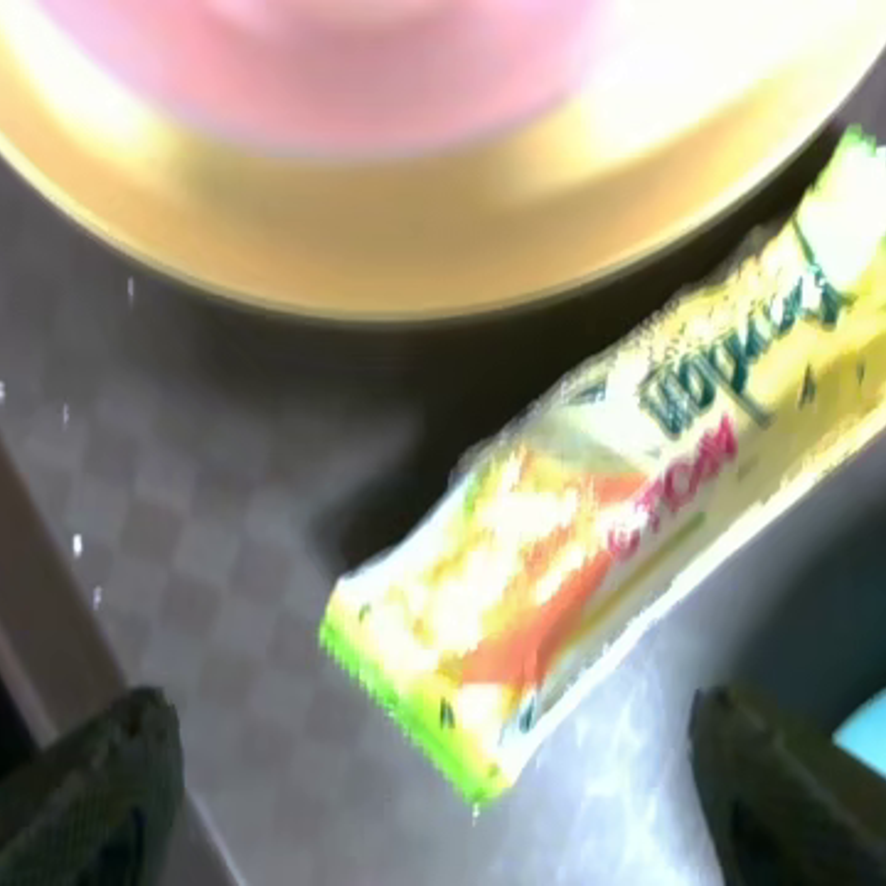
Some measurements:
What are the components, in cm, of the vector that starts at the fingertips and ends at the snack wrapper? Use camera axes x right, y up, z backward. (4.5, 3.4, -4.8)
